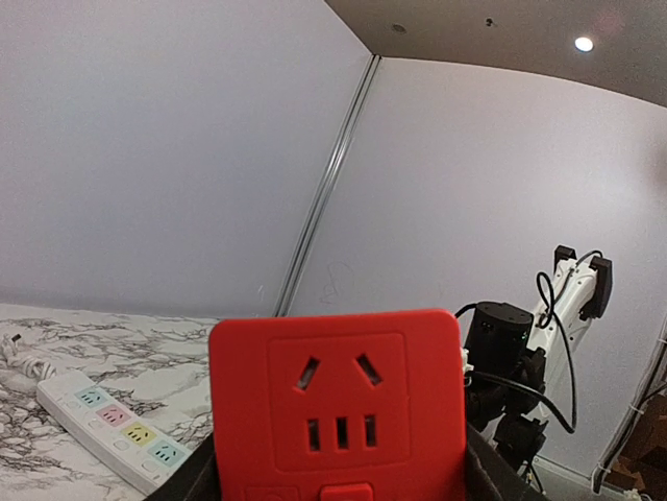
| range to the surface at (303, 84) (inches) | 35.7 |
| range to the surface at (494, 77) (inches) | 33.7 |
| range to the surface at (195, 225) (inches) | 31.3 |
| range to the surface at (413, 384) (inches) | 3.0 |
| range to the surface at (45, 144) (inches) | 18.2 |
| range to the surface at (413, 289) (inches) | 35.7 |
